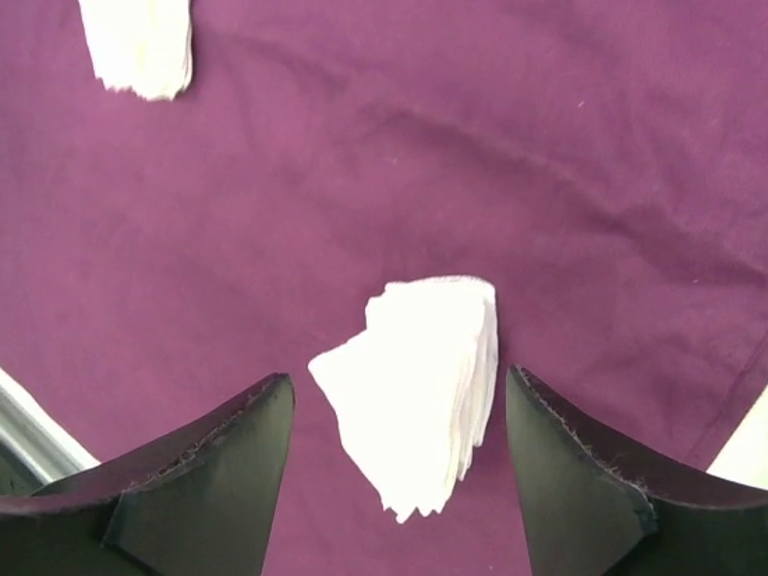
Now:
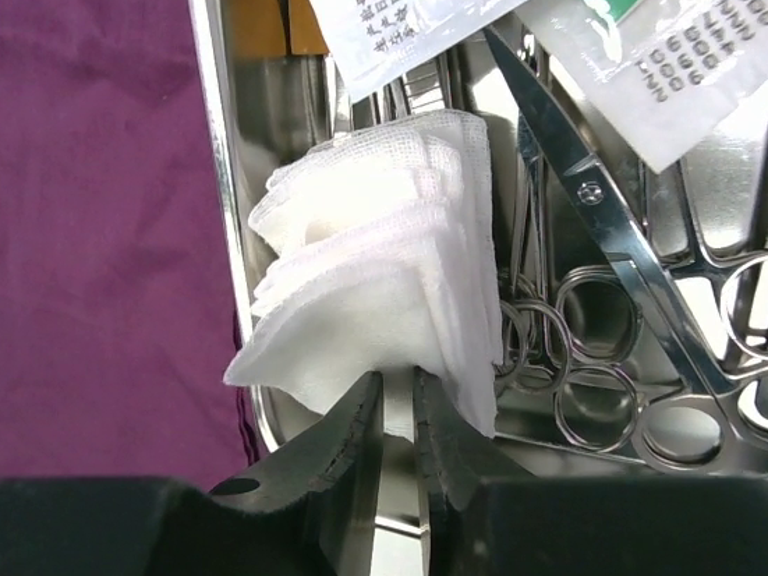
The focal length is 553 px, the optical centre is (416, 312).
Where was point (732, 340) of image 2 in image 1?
out of view
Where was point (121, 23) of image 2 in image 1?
[696, 206]
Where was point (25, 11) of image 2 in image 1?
[573, 151]
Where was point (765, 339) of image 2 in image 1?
out of view
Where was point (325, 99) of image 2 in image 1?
out of view
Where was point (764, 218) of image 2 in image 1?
out of view
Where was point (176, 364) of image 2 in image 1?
hidden
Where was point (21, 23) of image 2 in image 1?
[560, 157]
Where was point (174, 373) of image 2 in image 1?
hidden
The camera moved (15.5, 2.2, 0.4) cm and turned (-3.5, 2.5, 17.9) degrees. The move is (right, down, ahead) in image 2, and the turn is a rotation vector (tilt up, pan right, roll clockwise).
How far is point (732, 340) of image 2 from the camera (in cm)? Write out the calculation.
Same point in image 1: out of view, so can't triangulate
Estimated depth ≈ 13.6 cm
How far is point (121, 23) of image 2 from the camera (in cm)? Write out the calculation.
Same point in image 1: (696, 206)
Lens distortion: small
Without the rotation = (696, 206) rotated by (3.5, -2.5, -17.9) degrees = (621, 96)
Parallax in x = 621 - 121 = 500 px
Pixels from centre = 621 - 416 = 205 px
Depth = (focal length × move right - pixels from centre × move ahead) / parallax = (553 × 15.5 - 205 × 0.4) / 500 = (8571.5 - 82) / 500 = 8489.5 / 500 = 17.0 cm
